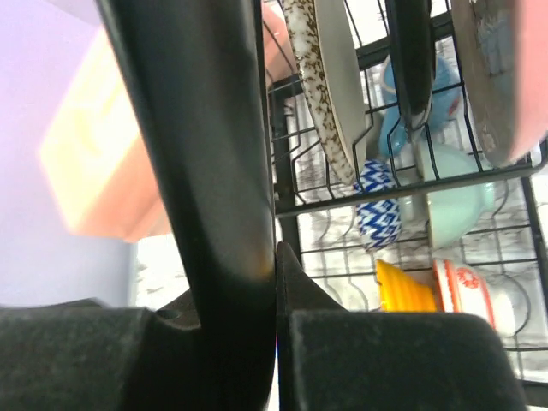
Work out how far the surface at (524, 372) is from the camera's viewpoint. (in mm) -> 363 millimetres
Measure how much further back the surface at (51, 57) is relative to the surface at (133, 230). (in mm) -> 99 millimetres
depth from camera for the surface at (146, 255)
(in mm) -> 719 millimetres
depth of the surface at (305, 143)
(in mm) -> 528 millimetres
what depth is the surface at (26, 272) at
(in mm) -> 616 millimetres
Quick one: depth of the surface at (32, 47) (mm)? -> 623 millimetres
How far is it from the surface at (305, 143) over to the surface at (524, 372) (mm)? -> 395 millimetres
